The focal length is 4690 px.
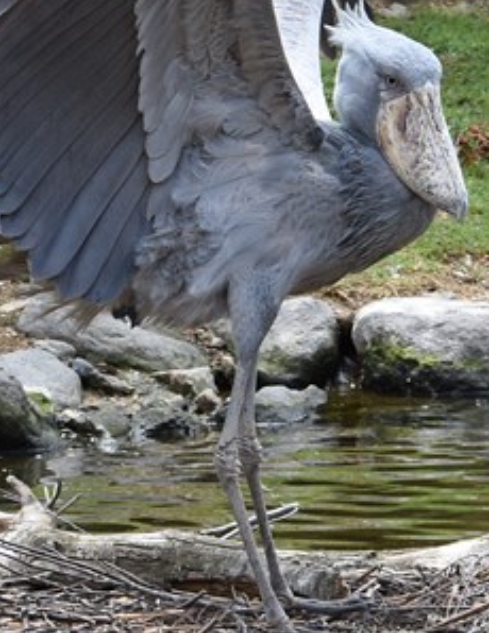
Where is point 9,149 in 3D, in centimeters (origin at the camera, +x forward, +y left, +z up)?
(1065, 53, 38)

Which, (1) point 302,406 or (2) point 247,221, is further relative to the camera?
(1) point 302,406

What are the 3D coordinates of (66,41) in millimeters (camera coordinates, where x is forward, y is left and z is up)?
(10370, 393, 610)

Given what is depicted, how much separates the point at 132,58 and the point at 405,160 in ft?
2.18

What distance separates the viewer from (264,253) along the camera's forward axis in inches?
422

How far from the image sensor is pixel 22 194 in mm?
10770

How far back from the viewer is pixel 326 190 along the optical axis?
35.0 ft

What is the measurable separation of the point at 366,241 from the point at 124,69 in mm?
711

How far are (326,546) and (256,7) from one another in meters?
3.32

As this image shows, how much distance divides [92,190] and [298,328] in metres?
7.65

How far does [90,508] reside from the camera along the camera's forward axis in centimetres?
1439

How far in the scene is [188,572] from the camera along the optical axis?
11.0m

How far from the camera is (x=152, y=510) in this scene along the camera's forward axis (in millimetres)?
14376

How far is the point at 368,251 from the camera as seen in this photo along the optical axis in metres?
10.8

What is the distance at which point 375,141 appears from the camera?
1082 centimetres

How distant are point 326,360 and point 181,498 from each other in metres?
3.71

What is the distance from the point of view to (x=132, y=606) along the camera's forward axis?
1021cm

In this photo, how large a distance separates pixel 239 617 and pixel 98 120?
1.24 metres

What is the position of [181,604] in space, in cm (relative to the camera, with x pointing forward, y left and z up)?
(1022, 14, -63)
